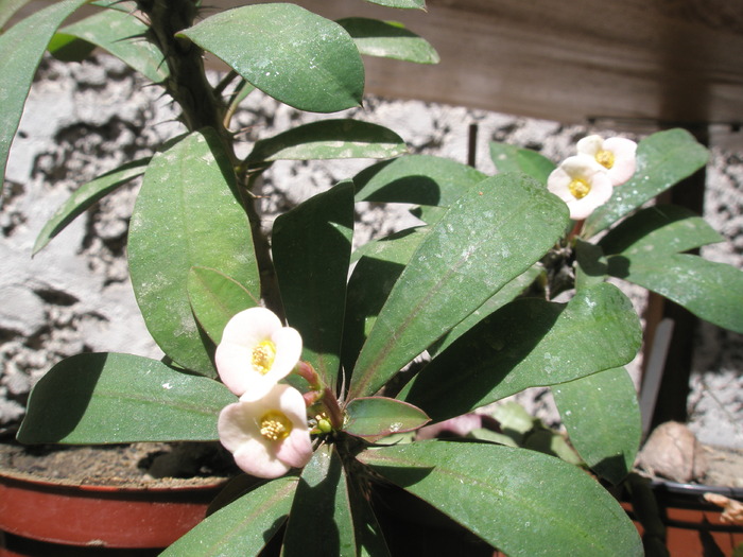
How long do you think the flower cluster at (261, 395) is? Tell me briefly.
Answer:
Roughly 51 millimeters.
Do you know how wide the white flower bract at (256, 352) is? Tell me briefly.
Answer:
Around 27 millimeters across.
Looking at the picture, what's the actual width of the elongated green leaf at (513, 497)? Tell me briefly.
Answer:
About 33 millimeters across.
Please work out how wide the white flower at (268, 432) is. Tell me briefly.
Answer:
Best guess: 27 millimeters.
